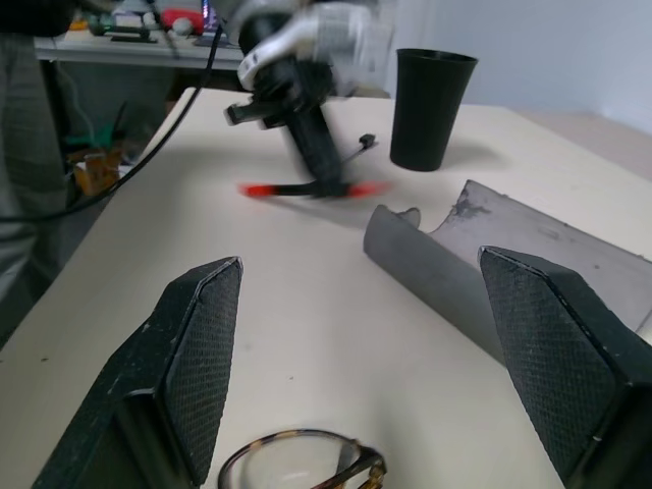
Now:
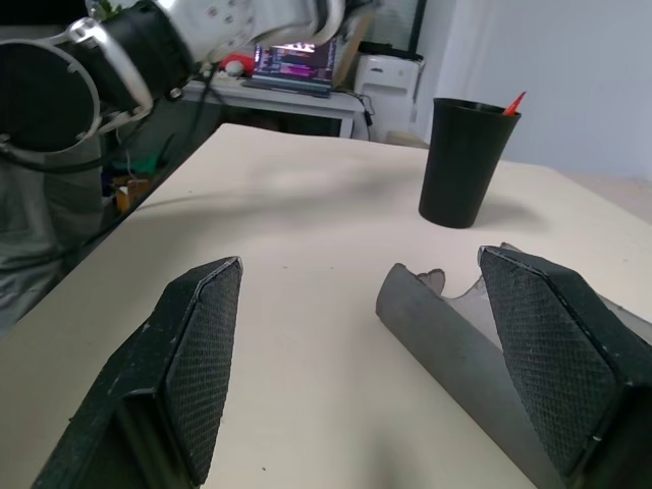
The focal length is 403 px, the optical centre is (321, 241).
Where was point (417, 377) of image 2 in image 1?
[405, 299]
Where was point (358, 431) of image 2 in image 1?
[362, 344]
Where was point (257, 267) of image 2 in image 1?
[250, 222]
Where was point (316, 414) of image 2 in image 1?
[326, 335]
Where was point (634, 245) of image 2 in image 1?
[581, 174]
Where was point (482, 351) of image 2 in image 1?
[458, 270]
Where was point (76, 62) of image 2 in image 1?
moved
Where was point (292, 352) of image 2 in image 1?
[297, 290]
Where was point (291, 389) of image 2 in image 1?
[302, 319]
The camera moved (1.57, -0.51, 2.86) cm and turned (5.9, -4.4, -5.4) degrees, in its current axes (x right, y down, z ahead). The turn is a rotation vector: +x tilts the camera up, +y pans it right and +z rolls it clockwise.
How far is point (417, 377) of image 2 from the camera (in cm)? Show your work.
Same point in image 1: (405, 299)
Lens distortion: small
With the camera's turn undone = (405, 299) rotated by (-5.9, 4.4, 5.4) degrees = (432, 353)
Parallax in y = 353 − 377 = -24 px
Pixels from centre = 353 − 241 = 112 px
Depth = (focal length × move down − pixels from centre × move ahead) / parallax = (403 × (-0.51) − 112 × 2.86) / (-24) = (-205.53 − 320.32) / (-24) = -525.85 / (-24) = 21.9 cm
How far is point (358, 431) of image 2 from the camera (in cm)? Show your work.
Same point in image 1: (362, 344)
Lens distortion: small
With the camera's turn undone = (362, 344) rotated by (-5.9, 4.4, 5.4) degrees = (383, 396)
Parallax in y = 396 − 431 = -35 px
Pixels from centre = 396 − 241 = 155 px
Depth = (focal length × move down − pixels from centre × move ahead) / parallax = (403 × (-0.51) − 155 × 2.86) / (-35) = (-205.53 − 443.3) / (-35) = -648.83 / (-35) = 18.5 cm
